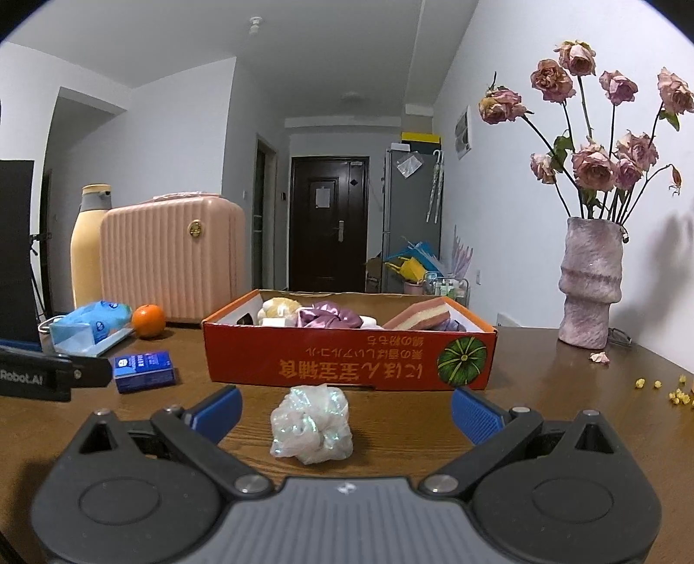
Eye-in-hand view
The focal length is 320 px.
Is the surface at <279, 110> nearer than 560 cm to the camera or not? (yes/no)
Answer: yes
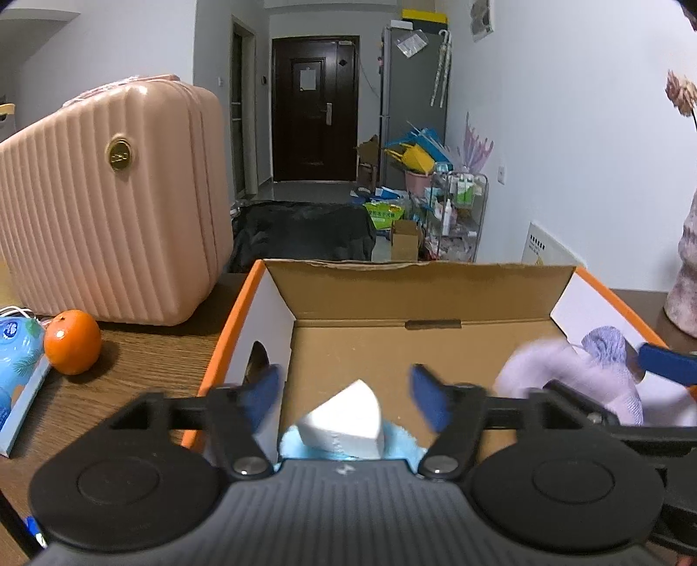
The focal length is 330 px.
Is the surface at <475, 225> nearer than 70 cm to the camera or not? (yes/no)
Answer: no
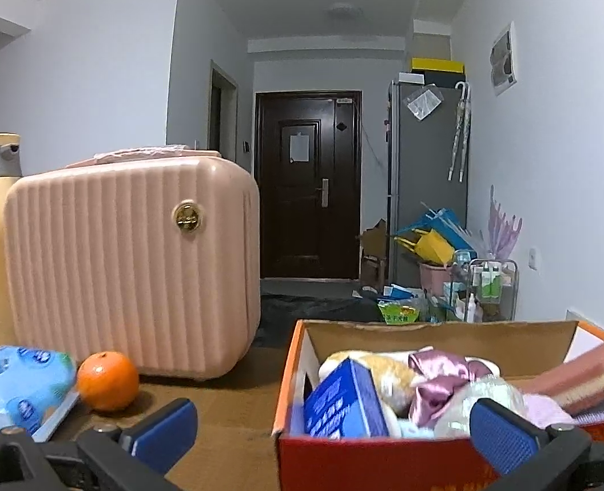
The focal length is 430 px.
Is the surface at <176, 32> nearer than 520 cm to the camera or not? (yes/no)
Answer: yes
